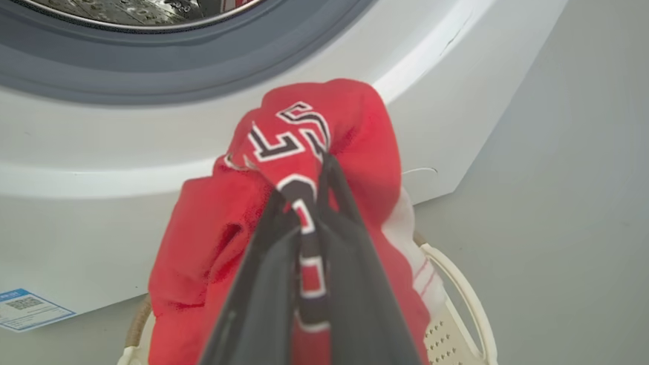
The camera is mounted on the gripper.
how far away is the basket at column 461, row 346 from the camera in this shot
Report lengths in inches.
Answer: about 13.9 inches
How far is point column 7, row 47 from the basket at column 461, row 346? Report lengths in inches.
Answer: about 16.2 inches
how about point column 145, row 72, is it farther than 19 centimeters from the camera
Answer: yes
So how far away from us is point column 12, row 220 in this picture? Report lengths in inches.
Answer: about 10.8 inches
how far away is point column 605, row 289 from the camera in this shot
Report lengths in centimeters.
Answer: about 50.3 centimeters
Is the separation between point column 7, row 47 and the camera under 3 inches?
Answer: no
